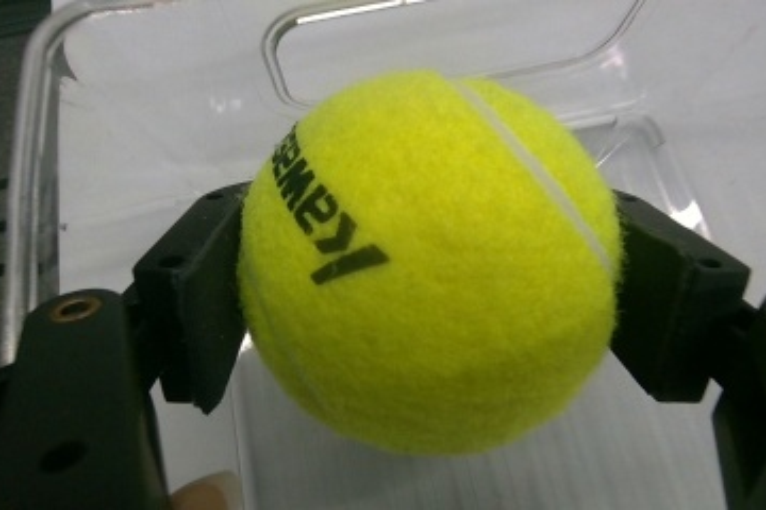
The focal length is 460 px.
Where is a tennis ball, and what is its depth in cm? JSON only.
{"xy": [430, 256], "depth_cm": 5.0}
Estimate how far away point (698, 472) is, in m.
0.122
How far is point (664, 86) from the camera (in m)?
0.158
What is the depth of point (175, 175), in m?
0.164
